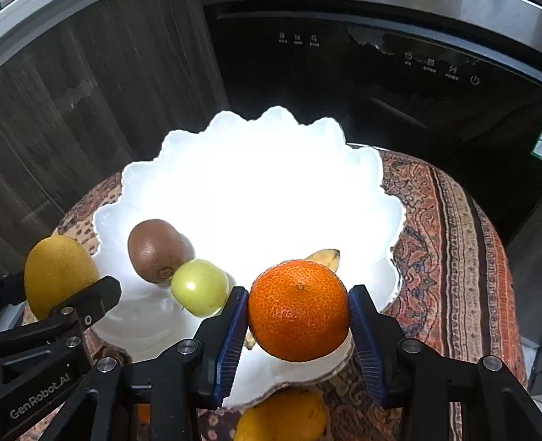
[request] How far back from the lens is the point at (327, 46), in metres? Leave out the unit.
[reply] 0.325
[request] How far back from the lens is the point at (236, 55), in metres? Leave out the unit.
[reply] 0.443
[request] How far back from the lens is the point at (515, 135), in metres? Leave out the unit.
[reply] 0.228
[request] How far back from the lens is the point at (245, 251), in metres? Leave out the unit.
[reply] 0.272
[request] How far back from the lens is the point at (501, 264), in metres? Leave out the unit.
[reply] 0.208
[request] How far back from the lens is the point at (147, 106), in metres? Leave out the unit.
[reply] 0.466
